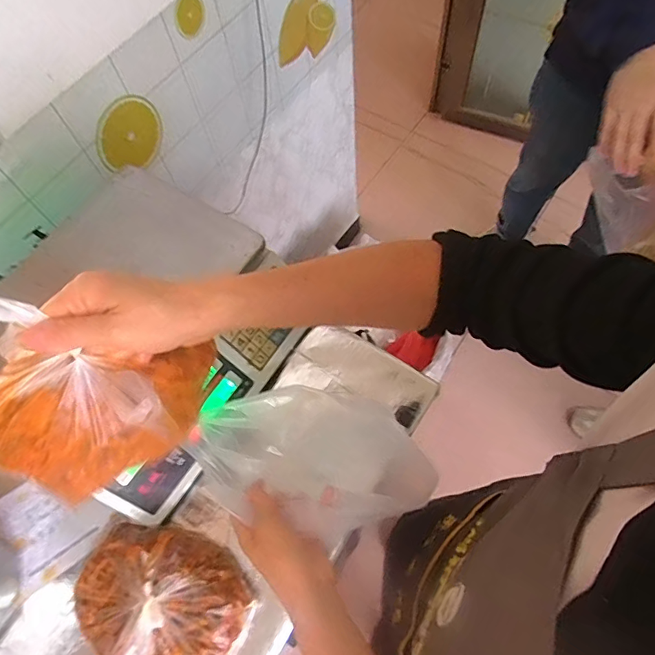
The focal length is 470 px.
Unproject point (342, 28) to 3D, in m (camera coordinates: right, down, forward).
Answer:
(0.037, -0.664, 1.083)

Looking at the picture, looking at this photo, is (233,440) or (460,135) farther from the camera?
(460,135)

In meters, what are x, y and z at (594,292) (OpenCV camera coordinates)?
(0.158, -0.021, 0.274)

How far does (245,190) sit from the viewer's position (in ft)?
3.358

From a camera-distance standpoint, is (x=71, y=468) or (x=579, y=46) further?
(x=579, y=46)

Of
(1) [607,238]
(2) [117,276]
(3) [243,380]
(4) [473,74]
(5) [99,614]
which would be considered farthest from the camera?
(4) [473,74]

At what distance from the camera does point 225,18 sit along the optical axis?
788 mm

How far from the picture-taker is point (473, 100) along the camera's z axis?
6.935ft

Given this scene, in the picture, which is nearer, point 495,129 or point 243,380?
point 243,380

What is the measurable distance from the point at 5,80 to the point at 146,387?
1.544 ft

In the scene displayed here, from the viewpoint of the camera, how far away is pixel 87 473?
35.1cm

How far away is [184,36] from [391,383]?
2.006 ft

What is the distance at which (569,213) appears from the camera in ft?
5.896

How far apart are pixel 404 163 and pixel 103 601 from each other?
190.7 centimetres

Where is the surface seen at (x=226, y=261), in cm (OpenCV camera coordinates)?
(-11.7, -7.6, 56.0)

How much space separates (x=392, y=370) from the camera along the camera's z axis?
601mm

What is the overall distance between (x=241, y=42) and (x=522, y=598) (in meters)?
0.904

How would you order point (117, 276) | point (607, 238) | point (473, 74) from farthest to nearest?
point (473, 74) → point (607, 238) → point (117, 276)

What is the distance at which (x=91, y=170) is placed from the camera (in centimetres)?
71.5

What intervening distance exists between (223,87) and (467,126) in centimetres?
164.9

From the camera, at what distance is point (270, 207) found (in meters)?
1.201

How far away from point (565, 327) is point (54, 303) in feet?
1.052

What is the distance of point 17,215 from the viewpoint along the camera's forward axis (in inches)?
25.76
